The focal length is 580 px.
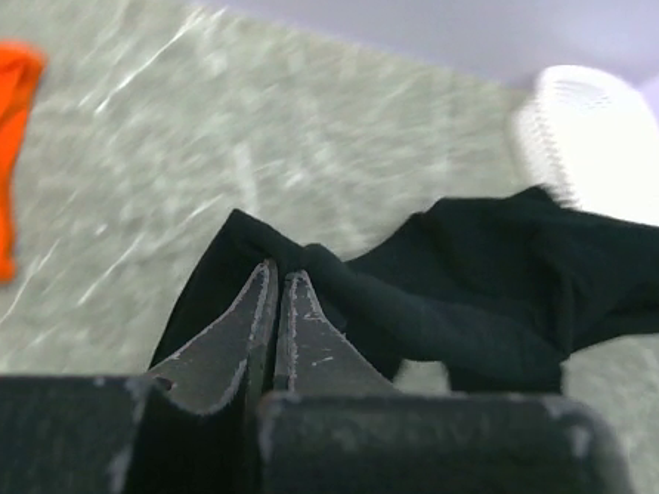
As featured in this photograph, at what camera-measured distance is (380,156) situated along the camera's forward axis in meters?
0.688

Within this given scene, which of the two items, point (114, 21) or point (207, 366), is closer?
point (207, 366)

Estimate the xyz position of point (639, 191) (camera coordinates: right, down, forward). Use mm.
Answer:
(468, -84, 883)

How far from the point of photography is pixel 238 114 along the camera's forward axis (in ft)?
1.975

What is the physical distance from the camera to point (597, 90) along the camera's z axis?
0.868 meters

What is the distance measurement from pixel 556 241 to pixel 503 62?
461 millimetres

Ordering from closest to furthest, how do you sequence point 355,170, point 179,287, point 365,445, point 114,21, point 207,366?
point 365,445 → point 207,366 → point 179,287 → point 114,21 → point 355,170

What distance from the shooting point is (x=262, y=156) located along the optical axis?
601 mm

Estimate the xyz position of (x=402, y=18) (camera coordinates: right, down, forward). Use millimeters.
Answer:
(90, -281, 698)

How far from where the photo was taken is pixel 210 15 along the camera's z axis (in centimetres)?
62.2

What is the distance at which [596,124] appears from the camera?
0.910 metres

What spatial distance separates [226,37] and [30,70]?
22.6cm

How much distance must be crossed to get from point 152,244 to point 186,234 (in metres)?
0.034

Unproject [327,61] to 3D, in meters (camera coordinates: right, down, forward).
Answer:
(-0.003, -0.226, 0.693)

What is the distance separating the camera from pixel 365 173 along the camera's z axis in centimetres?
66.7

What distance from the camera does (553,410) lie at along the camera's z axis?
1.33 inches

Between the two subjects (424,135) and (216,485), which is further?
(424,135)

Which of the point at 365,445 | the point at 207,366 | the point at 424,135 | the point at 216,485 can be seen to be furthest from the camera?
the point at 424,135

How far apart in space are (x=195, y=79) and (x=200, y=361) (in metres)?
0.550

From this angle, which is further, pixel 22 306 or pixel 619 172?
pixel 619 172

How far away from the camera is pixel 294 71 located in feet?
2.169

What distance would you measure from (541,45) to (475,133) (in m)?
0.152

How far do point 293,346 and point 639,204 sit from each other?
925 mm
